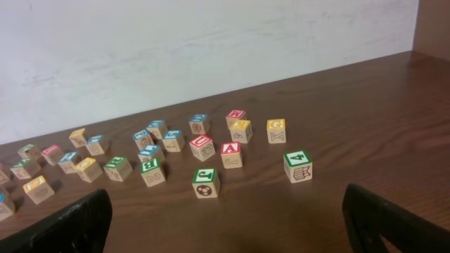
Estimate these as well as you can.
In a 1x2 grid whose cells are indexed by increasing x, which cell contains the cube @ (39, 192), column 0 or column 1?
column 0
Suppose the cube @ (39, 192) is to be moved into the block @ (297, 160)'s column of the photo. Is the needed shift toward the left?
no
